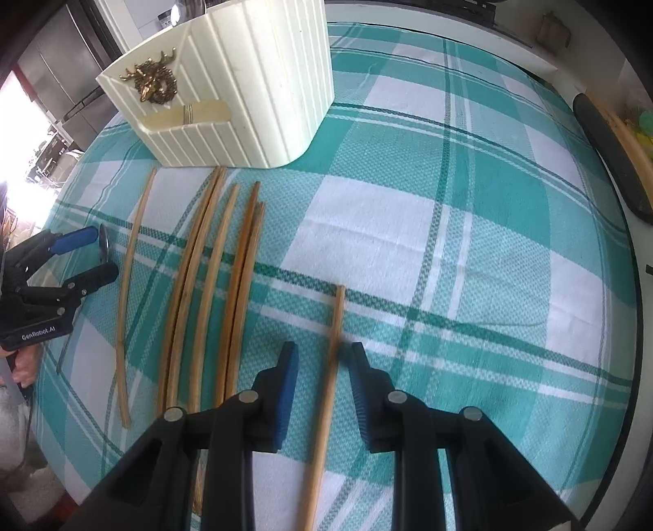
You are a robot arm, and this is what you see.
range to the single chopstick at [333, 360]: 4.9 inches
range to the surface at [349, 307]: 5.2 inches
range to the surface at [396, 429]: 2.7 inches
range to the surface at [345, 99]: 7.6 inches
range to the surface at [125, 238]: 6.7 inches
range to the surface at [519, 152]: 6.2 inches
